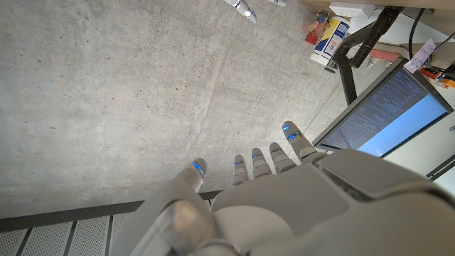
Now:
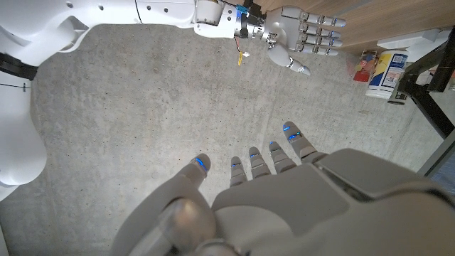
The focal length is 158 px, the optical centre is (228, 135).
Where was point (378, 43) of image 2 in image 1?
[330, 6]
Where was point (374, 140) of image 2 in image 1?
[307, 101]
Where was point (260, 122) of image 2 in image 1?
[211, 68]
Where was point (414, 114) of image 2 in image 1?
[339, 83]
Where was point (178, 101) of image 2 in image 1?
[104, 20]
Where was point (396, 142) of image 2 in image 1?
[321, 105]
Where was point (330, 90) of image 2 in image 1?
[283, 46]
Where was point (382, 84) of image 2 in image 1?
[324, 51]
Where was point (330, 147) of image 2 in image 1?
[273, 103]
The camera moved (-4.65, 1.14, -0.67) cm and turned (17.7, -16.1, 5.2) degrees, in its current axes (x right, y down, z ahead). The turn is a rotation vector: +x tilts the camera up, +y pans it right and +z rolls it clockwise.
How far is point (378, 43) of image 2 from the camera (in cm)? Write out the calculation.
Match in image 1: (330, 6)
Lens distortion: small, but non-square pixels can throw off triangulation
Estimated depth ~ 62.8 cm
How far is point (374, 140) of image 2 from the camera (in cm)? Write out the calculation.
Match in image 1: (307, 101)
Lens distortion: small
Without the rotation = (307, 101) rotated by (-17.7, 16.1, -5.2) degrees = (368, 138)
Parallax in x = 368 - 374 = -6 px, too small to triangulate
Estimated depth ~ 119.8 cm
